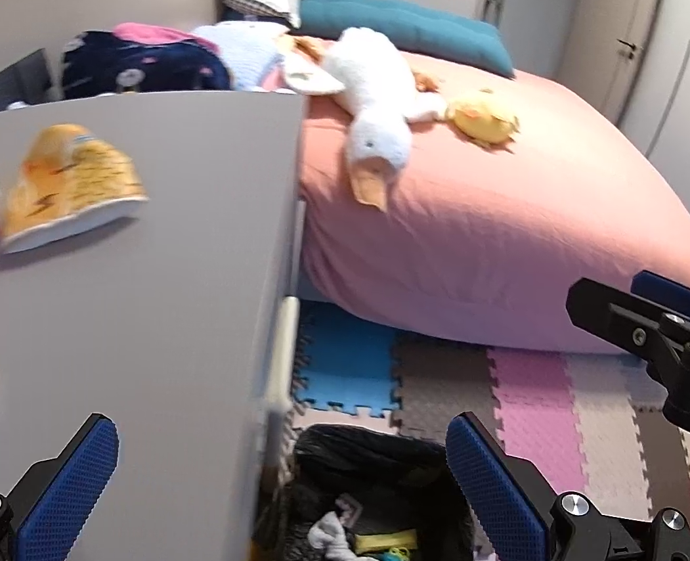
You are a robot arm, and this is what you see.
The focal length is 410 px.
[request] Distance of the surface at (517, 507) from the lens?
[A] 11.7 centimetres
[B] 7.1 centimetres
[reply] [B]
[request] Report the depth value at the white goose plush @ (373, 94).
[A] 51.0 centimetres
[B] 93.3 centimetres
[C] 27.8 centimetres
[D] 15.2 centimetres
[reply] [B]
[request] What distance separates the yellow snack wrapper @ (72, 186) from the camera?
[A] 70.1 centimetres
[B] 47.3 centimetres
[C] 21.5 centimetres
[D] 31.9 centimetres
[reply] [C]
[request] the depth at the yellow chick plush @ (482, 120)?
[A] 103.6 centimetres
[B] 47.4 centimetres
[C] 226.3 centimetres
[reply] [A]
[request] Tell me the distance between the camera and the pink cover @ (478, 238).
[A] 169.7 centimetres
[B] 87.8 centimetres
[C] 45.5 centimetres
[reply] [B]
